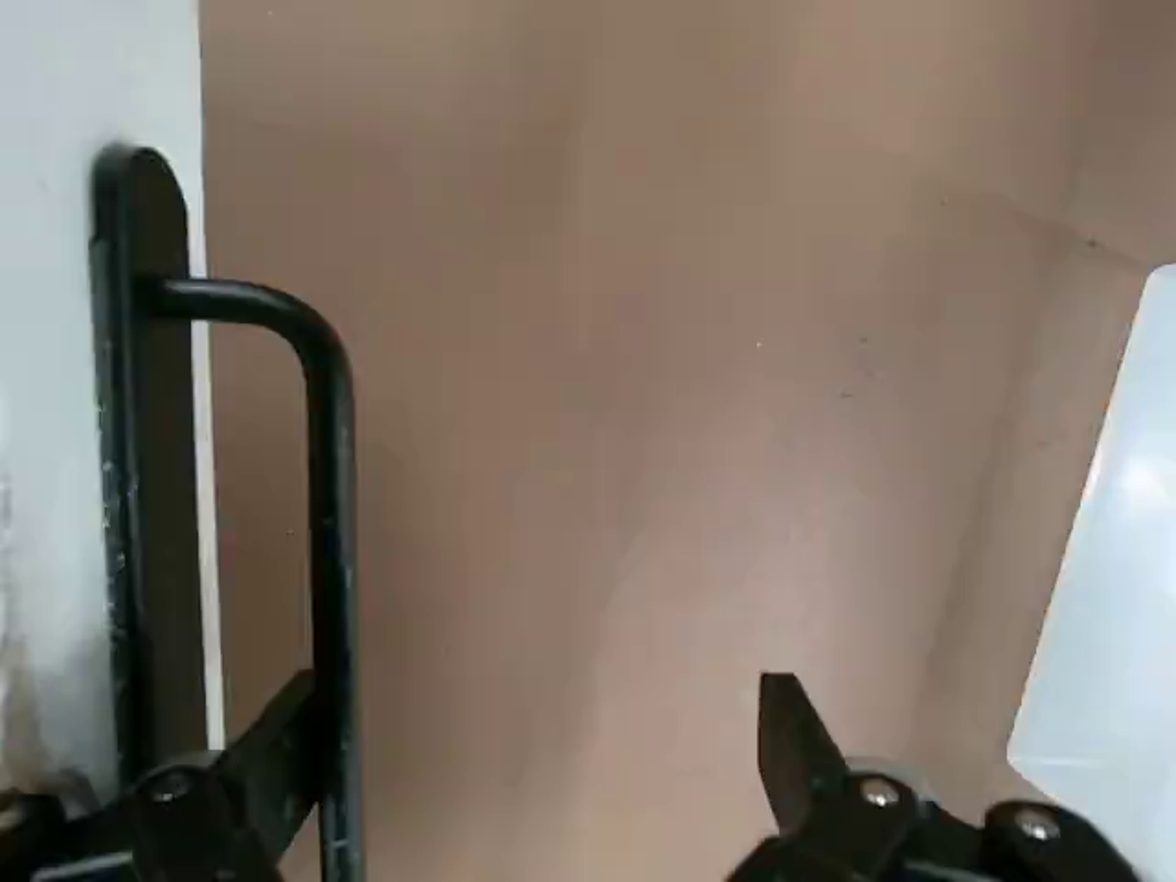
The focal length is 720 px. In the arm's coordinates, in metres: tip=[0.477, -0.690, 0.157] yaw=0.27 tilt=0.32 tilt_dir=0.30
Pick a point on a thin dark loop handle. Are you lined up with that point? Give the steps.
Thin dark loop handle: pixel (169, 298)
Spot straight below the gripper: (463, 530)
Offset right in the picture ≈ -0.067 m
Offset up in the picture ≈ 0.081 m
Picture right, in the arm's axes = (cos(yaw), sin(yaw)) = (cos(0.27), sin(0.27)) = (0.964, 0.267)
Picture up, in the arm's axes = (-sin(yaw), cos(yaw)) = (-0.267, 0.964)
Move = offset right × picture right + offset up × picture up = -0.067 × (0.964, 0.267) + 0.081 × (-0.267, 0.964) = (-0.086, 0.060) m
New position = tip + move = (0.477, -0.690) + (-0.086, 0.060) = (0.391, -0.630) m
Distance to move = √((-0.086)² + 0.060²) = 0.105 m
Lined up (within 0.02 m)? 0.105 ≥ 0.02, so no
